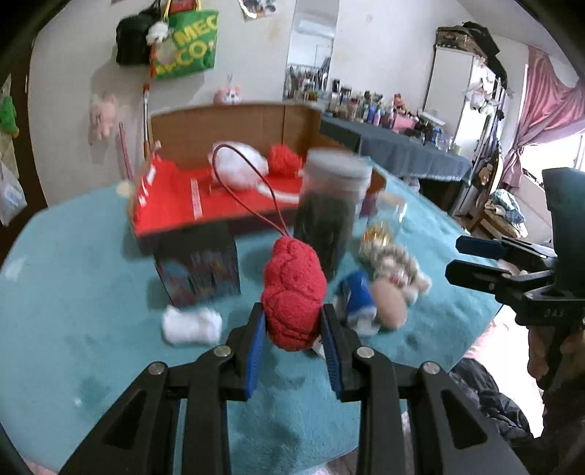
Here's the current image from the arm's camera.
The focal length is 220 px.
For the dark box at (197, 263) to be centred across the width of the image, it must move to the right.
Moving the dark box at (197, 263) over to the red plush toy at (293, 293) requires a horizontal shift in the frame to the right.
